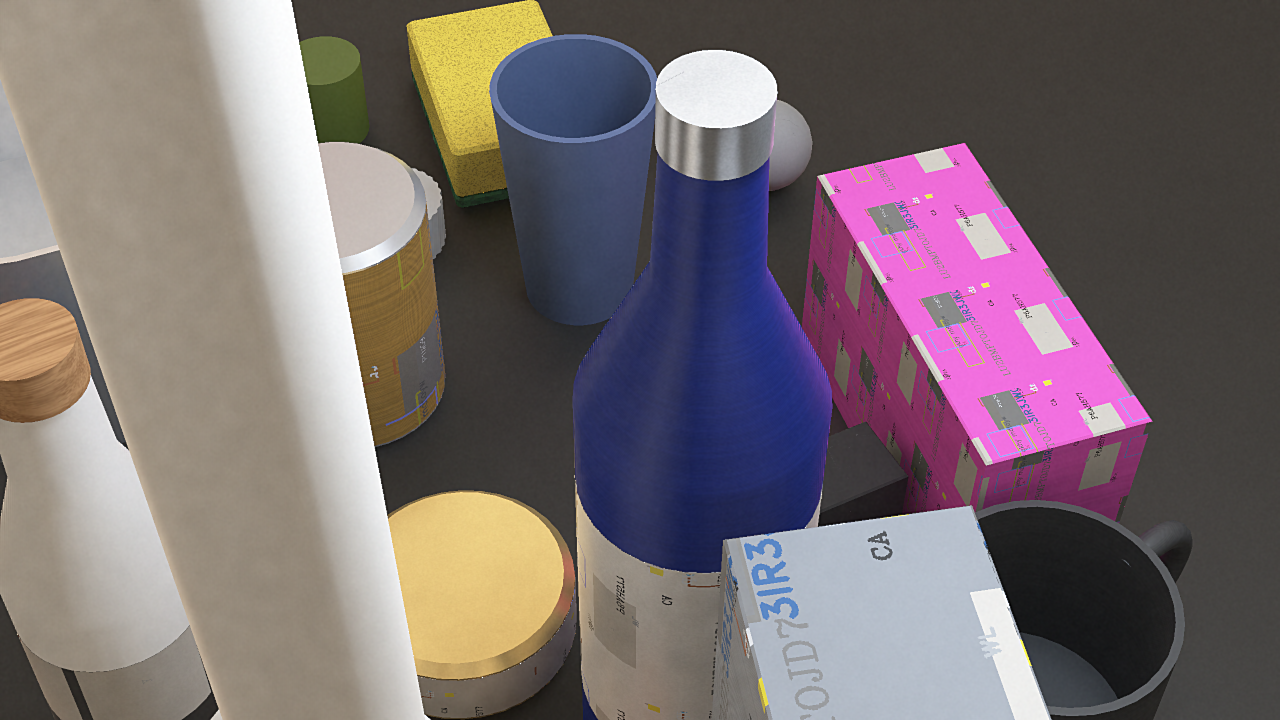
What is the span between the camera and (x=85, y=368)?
0.502m

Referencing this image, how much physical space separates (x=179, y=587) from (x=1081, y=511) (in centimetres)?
35.0

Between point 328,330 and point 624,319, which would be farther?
point 624,319

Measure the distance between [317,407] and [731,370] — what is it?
170 millimetres

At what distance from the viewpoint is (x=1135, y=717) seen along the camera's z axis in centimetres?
60.4

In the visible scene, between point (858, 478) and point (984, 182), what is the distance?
13.3cm

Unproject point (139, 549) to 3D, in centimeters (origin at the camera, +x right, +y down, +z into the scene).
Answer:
(-14.6, 5.5, 54.1)

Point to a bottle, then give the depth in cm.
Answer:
[84,540], 52.9 cm

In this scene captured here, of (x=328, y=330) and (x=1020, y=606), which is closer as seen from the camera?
(x=328, y=330)

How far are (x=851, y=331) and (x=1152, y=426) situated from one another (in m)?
0.141

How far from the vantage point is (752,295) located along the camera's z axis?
494mm

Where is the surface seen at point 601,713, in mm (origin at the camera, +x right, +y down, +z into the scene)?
(-13, 120, 629)

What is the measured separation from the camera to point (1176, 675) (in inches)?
27.37

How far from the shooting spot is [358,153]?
0.725 meters

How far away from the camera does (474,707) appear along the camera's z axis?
67.1cm

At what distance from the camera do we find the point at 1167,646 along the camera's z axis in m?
0.622

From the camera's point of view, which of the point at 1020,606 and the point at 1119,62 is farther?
the point at 1119,62

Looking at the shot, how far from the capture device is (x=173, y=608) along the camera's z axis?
558 millimetres

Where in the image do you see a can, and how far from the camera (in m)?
(482, 600), 0.674 m
